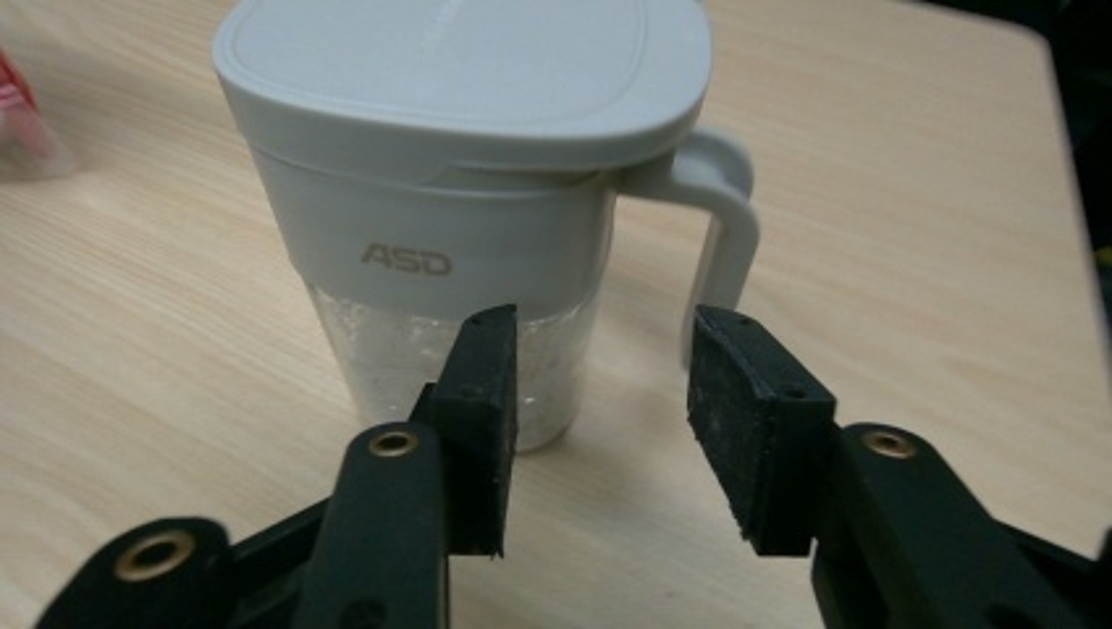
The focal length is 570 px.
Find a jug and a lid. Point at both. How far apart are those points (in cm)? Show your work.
Jug: at (452, 124), depth: about 9.3 cm
Lid: at (483, 85), depth: about 10.0 cm
Gap across the image: about 1.0 cm
Depth gap = 10.0 - 9.3 = 0.7 cm
Distance = sqrt(gap across the image^2 + depth gap^2) = sqrt(1.0^2 + 0.7^2) = 1.2 cm
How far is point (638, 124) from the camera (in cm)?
9.7
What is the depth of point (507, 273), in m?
0.111
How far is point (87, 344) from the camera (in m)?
0.188
